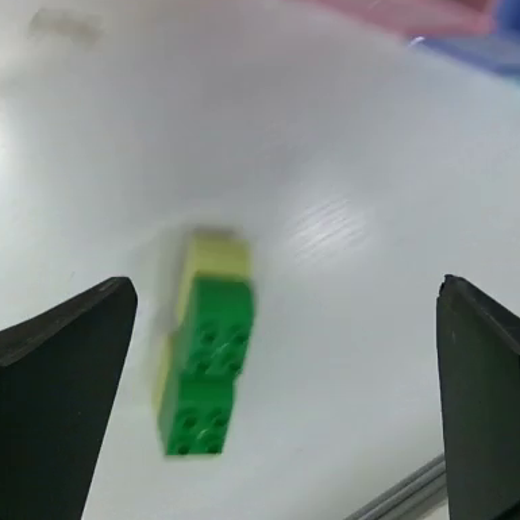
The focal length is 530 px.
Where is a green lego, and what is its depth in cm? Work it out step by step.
Location: (212, 336)
Opposite edges: (203, 379), (222, 278)
Size in pixels = √((222 − 203)² + (379 − 278)²) = 103 px
Real size ≈ 5.2 cm
Distance from the camera = focal length × real size / size in pixels = 530 × 5.2 / 103 = 26.8 cm
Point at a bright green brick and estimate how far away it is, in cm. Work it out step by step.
Location: (197, 404)
Opposite edges: (186, 454), (202, 380)
Size in pixels = √((202 − 186)² + (454 − 380)²) = 76 px
Real size ≈ 4.0 cm
Distance from the camera = focal length × real size / size in pixels = 530 × 4.0 / 76 = 27.9 cm
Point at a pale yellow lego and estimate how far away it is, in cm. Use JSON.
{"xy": [215, 254], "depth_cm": 27.8}
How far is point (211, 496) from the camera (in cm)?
35.0
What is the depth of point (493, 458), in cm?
9.3
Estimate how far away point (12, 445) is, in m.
0.084
